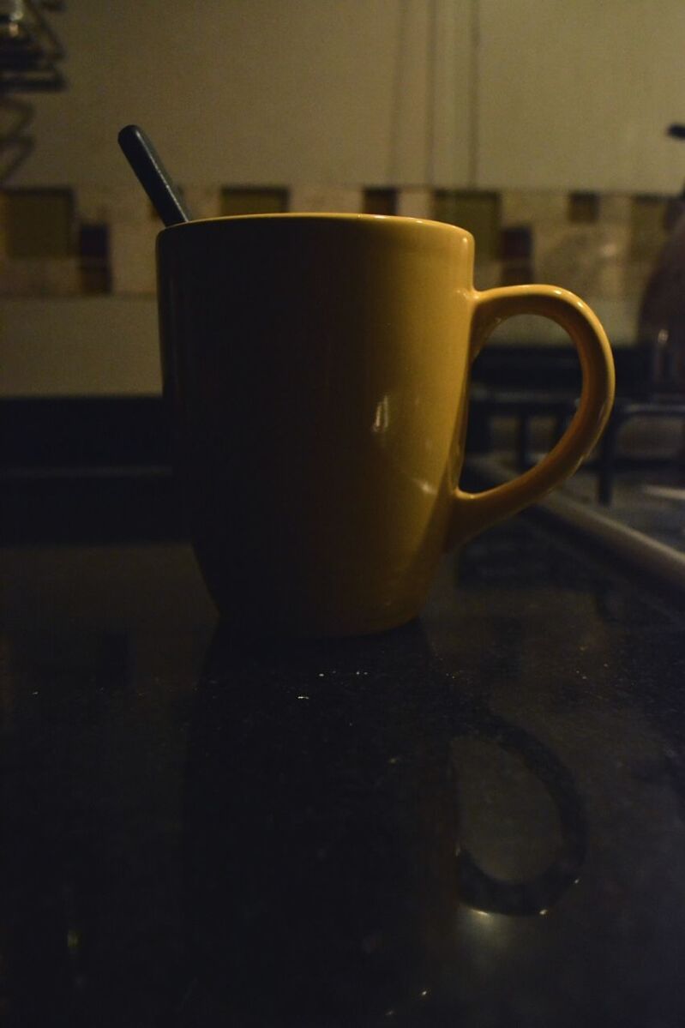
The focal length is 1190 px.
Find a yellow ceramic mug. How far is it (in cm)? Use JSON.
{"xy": [339, 408], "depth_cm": 30.9}
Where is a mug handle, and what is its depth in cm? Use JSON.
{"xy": [583, 417], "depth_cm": 33.0}
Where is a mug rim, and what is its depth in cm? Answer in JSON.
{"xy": [328, 217], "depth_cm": 29.9}
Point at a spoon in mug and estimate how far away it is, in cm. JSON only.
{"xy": [153, 176], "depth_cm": 34.0}
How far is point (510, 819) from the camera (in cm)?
24.6
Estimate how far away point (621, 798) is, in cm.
25.2
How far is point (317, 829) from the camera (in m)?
0.242
